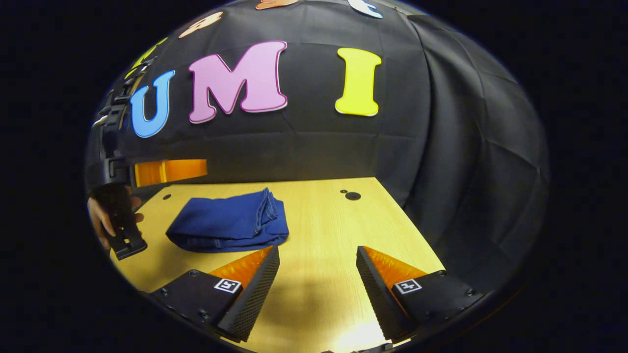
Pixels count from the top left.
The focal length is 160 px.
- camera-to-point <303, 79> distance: 0.393 meters.
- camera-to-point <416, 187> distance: 0.609 meters.
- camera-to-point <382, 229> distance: 0.367 meters.
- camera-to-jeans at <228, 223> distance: 0.376 meters.
